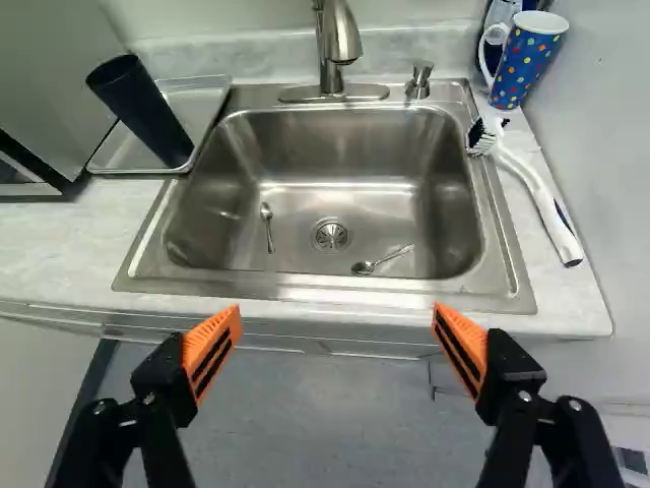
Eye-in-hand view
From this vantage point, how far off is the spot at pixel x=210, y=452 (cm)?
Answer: 97.0 cm
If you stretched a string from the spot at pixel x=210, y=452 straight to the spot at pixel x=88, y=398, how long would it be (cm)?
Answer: 65.0 cm
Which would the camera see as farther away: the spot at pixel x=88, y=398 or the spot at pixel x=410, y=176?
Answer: the spot at pixel x=88, y=398
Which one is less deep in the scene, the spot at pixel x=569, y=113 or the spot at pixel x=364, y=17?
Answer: the spot at pixel x=569, y=113
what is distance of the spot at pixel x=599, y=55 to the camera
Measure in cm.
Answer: 32.6 cm
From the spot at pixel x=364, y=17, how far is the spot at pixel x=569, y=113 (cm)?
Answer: 44.8 cm
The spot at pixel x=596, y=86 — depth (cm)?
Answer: 33.3 cm
